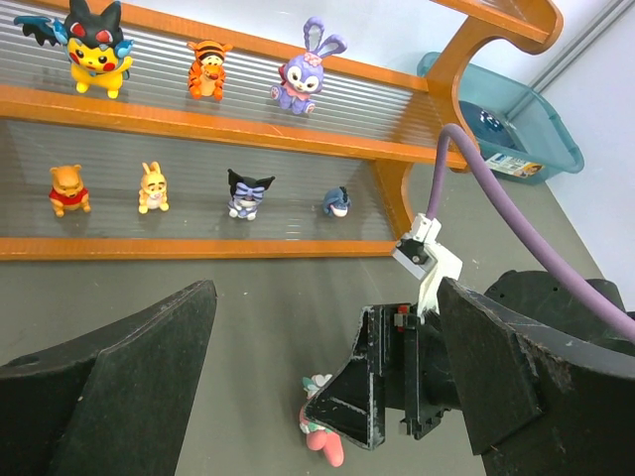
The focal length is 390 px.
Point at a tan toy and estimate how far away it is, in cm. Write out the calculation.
Pixel: (153, 193)
Edge pixels: (153, 162), (153, 208)
Apparent size = 208 - 162 = 46 px
Physical size: about 4.8 cm
Depth = focal length * physical size / apparent size = 390 * 4.8 / 46 = 40.7 cm
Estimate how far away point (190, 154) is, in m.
0.48
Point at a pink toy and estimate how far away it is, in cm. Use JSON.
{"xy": [320, 438], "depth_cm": 34.6}
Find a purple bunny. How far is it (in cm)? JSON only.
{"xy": [303, 73], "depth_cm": 33.6}
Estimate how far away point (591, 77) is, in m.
0.80
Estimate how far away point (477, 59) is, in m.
0.81
